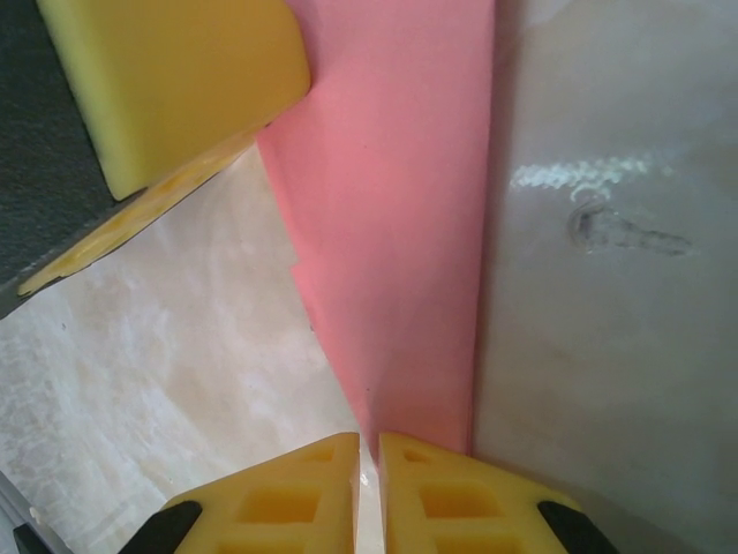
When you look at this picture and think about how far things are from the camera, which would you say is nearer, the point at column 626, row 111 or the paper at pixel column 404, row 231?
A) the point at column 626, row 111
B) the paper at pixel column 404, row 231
A) the point at column 626, row 111
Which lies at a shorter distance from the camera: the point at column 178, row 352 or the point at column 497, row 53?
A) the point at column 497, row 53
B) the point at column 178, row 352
A) the point at column 497, row 53
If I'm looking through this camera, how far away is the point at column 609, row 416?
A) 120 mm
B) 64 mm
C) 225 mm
B) 64 mm
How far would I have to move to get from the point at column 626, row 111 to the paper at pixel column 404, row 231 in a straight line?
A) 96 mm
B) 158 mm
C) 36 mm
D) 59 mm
C) 36 mm
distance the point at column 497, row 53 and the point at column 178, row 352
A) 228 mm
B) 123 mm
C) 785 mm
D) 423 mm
B) 123 mm
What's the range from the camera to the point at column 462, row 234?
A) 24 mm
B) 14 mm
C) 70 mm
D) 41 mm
C) 70 mm
